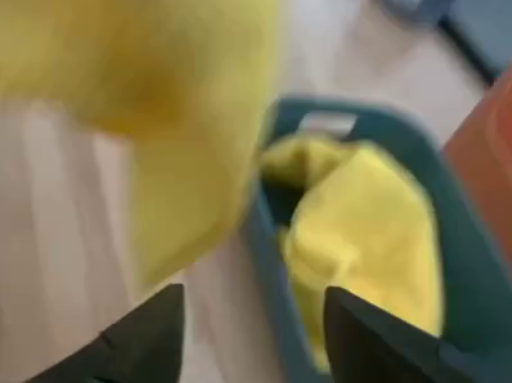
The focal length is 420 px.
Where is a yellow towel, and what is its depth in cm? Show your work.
Position in the image: (360, 246)
Opposite edges: (284, 260), (432, 217)
Span in pixels = √((432 − 284)² + (260 − 217)²) = 154 px
True span ≈ 9.2 cm
Depth = focal length × true span ÷ span in pixels = 420 × 9.2 ÷ 154 = 25.1 cm
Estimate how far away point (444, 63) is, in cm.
55.4
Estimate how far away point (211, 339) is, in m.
0.26
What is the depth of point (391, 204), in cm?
23.9
